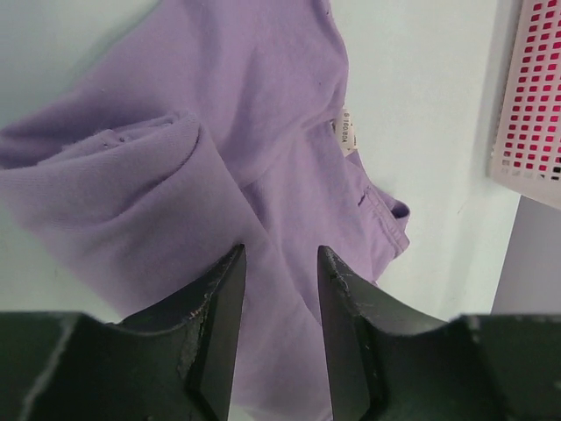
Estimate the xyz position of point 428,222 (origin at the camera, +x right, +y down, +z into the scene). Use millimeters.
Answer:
(154, 9, 356)

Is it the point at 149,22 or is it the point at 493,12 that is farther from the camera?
the point at 493,12

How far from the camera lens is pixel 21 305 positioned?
5.20 inches

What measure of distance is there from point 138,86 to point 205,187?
0.156ft

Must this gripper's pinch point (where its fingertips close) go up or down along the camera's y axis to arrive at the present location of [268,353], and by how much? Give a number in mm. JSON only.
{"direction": "down", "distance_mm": 56}

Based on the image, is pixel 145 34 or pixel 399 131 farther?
pixel 399 131

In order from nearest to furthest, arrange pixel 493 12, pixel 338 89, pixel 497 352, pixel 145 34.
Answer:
pixel 497 352 → pixel 145 34 → pixel 338 89 → pixel 493 12

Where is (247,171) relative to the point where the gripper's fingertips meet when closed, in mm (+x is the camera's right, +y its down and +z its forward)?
(-15, -39, 21)

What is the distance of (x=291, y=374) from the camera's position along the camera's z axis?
191 mm

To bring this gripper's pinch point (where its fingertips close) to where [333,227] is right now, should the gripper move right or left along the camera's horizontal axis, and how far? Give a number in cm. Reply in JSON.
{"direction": "right", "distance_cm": 3.7}

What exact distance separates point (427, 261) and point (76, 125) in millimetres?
357

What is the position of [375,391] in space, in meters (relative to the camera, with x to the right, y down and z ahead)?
(0.017, 0.032, 0.061)

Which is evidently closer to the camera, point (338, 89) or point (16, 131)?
point (16, 131)

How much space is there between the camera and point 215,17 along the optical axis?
0.499 ft

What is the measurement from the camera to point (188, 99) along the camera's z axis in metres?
0.15

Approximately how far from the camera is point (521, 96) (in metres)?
0.38

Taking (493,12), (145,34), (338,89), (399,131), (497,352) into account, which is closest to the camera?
(497,352)

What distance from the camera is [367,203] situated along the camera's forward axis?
250mm

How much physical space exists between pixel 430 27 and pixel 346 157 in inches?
6.07

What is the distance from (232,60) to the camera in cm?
16.1

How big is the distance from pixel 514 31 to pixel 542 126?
0.12m

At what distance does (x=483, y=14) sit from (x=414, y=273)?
0.892ft

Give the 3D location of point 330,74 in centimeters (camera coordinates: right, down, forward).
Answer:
(2.9, -8.0, 19.6)

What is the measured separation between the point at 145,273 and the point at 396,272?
0.861 feet

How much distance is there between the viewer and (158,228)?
13.0 cm

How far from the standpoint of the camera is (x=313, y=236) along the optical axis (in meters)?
0.22

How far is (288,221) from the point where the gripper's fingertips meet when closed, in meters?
0.06
